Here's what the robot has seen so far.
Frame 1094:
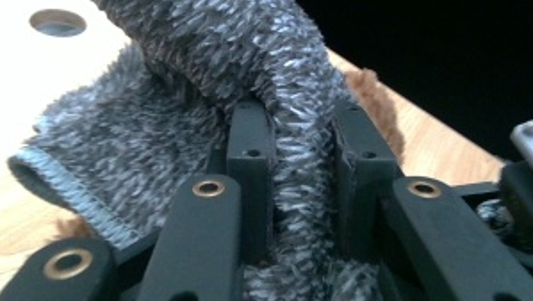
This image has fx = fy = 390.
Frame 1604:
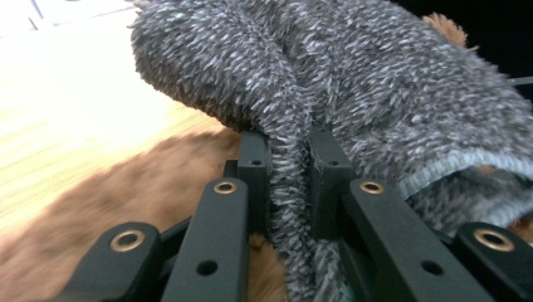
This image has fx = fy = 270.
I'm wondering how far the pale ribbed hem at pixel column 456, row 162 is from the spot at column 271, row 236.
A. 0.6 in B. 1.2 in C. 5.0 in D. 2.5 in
D.
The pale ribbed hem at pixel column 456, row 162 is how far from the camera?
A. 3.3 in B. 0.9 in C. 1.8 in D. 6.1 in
A.
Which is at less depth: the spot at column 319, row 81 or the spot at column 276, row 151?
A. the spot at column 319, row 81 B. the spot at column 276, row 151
B.
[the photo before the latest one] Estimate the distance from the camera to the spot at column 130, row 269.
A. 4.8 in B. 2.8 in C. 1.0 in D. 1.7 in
B.
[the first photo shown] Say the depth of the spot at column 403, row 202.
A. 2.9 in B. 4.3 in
A.
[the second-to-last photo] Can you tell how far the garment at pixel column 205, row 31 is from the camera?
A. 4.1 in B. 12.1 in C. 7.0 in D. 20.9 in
A.
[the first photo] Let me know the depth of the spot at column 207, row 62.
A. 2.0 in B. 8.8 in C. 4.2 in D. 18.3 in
C.
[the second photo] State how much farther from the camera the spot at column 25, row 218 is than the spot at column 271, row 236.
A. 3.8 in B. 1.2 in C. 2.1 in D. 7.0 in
A.
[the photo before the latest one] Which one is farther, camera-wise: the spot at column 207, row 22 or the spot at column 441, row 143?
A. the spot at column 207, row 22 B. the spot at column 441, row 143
B.
